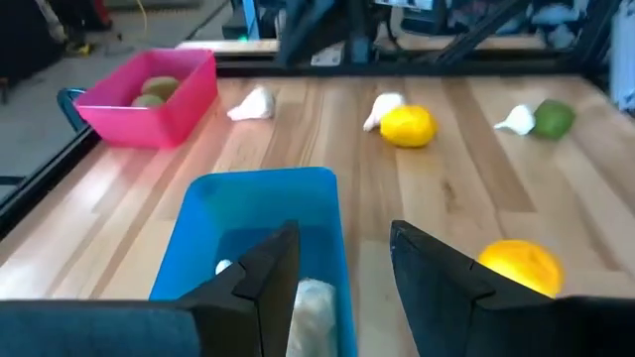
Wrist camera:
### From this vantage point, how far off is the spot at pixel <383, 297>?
about 26.1 centimetres

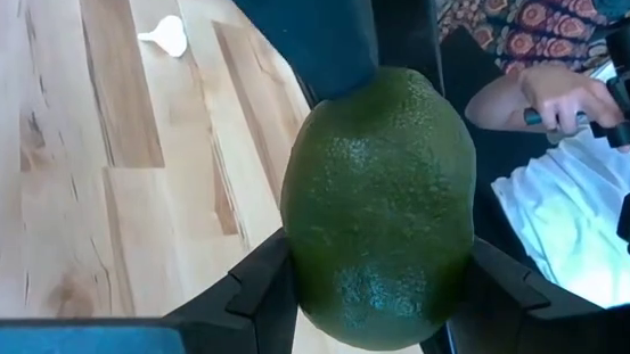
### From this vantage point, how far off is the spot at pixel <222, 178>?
about 31.8 centimetres

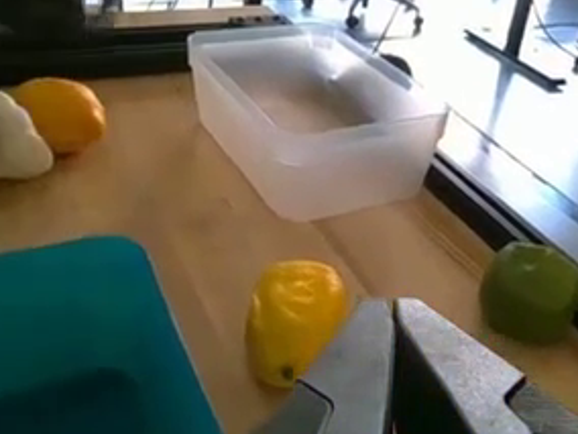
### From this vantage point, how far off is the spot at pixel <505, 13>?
about 376.1 centimetres

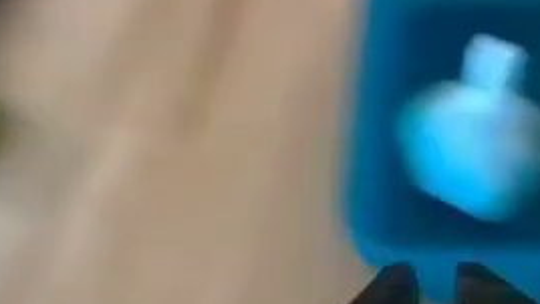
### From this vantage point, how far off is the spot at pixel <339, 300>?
about 26.4 centimetres

